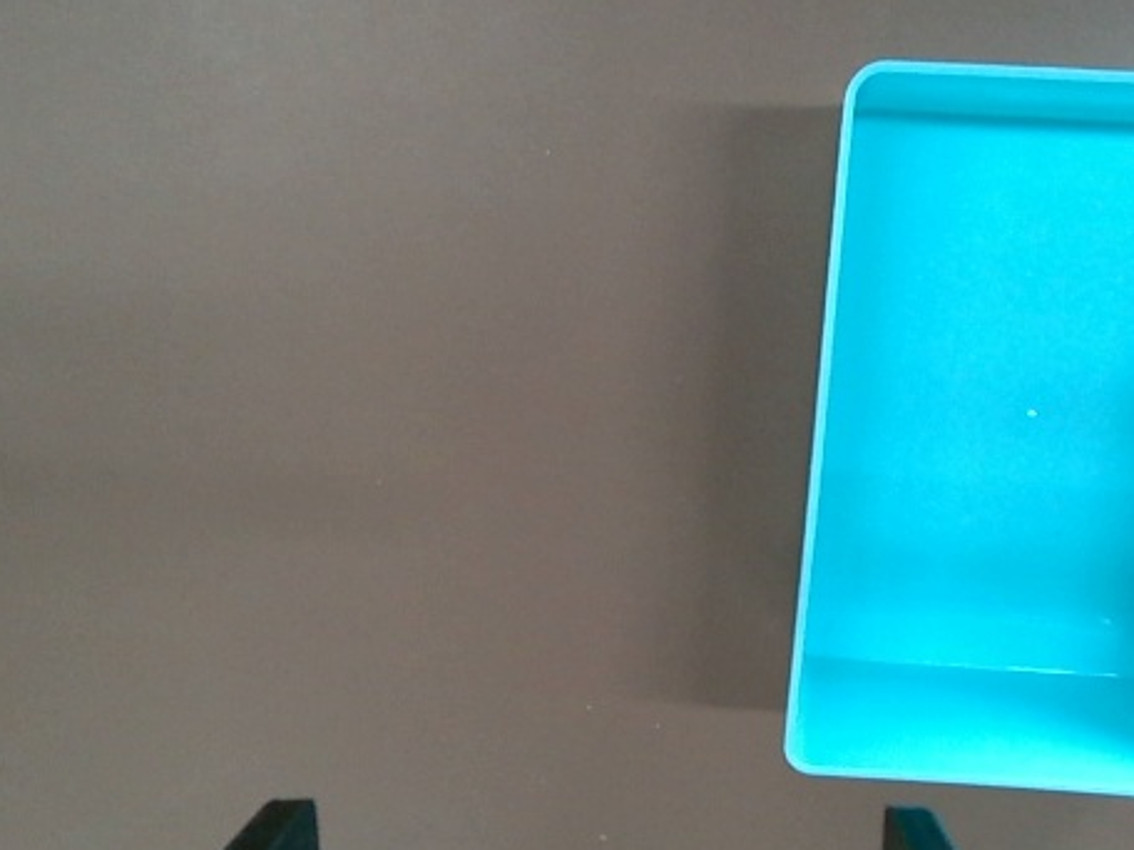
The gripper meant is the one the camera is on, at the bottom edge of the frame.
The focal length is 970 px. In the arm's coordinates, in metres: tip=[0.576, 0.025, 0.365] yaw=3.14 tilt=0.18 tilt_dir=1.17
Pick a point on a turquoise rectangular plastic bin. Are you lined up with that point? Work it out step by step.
Turquoise rectangular plastic bin: at (1127, 299)
Where the gripper would land: (693, 397)
Offset right in the picture ≈ 0.220 m
Offset up in the picture ≈ 0.050 m
Picture right, in the arm's axes = (cos(yaw), sin(yaw)) = (cos(3.14), sin(3.14)) = (-1.000, 0.002)
Picture up, in the arm's axes = (-sin(yaw), cos(yaw)) = (-0.002, -1.000)
Move = offset right × picture right + offset up × picture up = 0.220 × (-1.000, 0.002) + 0.050 × (-0.002, -1.000) = (-0.220, -0.050) m
New position = tip + move = (0.576, 0.025) + (-0.220, -0.050) = (0.356, -0.025) m
Distance to move = √((-0.220)² + (-0.050)²) = 0.226 m
Lined up (within 0.02 m)? 0.226 ≥ 0.02, so no
